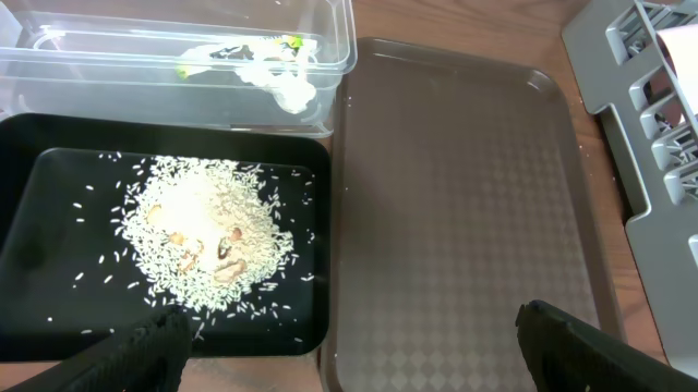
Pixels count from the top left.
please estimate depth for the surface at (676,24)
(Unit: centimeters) approx. 41.8 cm
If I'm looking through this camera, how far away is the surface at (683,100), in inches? approx. 14.4 in
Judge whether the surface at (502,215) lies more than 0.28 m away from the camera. yes
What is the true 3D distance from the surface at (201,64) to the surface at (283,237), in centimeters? approx. 16.0 cm
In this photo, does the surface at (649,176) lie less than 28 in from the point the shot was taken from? yes
